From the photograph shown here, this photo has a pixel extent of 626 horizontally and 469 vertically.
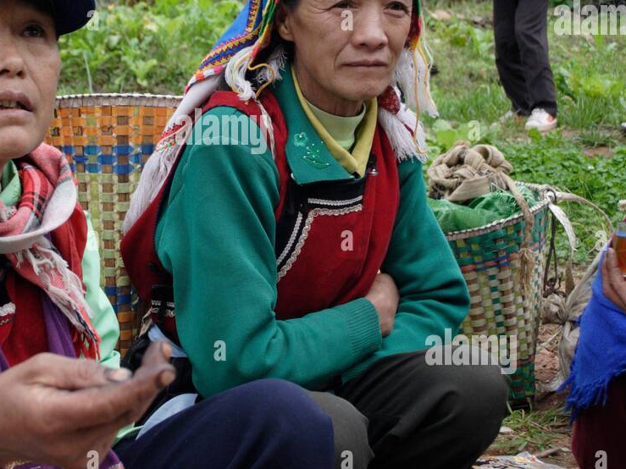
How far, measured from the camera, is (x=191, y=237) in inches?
86.0

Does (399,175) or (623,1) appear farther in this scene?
(623,1)

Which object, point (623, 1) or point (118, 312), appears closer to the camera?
point (118, 312)

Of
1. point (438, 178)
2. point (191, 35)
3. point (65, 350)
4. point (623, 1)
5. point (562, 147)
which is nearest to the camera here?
point (65, 350)

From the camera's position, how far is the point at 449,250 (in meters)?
2.62

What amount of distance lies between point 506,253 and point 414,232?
32.6 inches

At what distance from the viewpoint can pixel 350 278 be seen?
2.44 metres

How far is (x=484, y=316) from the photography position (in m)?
3.39

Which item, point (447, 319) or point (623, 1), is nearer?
point (447, 319)

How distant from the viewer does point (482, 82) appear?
8.77 meters

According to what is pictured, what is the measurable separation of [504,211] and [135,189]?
137 cm

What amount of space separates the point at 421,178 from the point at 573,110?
16.1 feet

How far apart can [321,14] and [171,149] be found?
473 mm

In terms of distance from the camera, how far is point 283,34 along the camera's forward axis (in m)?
2.47

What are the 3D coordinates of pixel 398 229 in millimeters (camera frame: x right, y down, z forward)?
(214, -13, 2599)

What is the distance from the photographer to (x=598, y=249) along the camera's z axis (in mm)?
4363

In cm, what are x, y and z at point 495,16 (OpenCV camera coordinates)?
(131, -158, 740)

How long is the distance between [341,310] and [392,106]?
0.59 meters

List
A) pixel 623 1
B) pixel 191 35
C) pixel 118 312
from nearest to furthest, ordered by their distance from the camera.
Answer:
pixel 118 312, pixel 191 35, pixel 623 1

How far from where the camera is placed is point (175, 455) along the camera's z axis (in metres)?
2.02

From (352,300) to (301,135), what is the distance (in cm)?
41

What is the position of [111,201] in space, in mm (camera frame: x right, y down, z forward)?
(-582, -93, 2903)

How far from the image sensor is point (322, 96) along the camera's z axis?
97.3 inches
